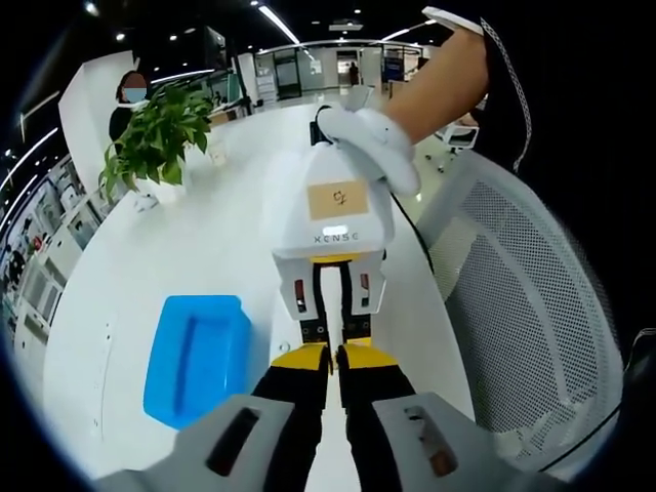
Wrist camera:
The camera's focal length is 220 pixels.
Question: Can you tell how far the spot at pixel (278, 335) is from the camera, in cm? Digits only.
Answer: 24.1

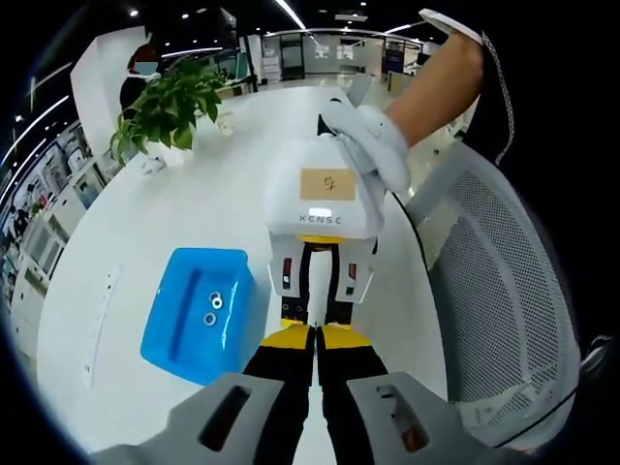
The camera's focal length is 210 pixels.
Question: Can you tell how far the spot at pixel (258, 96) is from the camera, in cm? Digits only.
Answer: 118.6

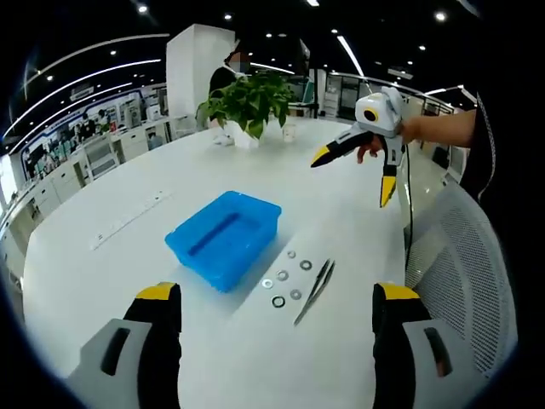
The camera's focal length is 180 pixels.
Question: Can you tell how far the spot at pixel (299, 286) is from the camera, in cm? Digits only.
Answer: 23.8

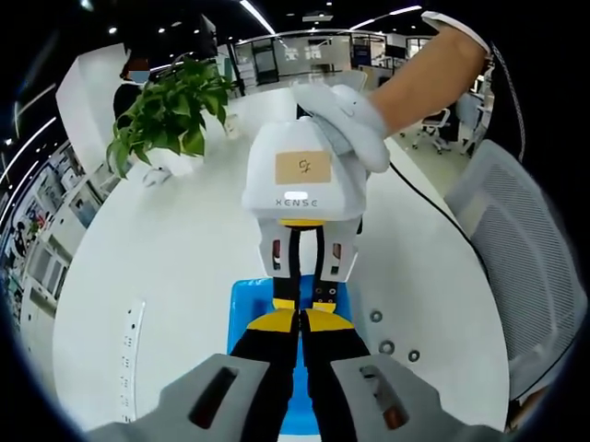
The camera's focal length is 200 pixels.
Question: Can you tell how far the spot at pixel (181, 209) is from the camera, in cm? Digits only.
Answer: 39.2

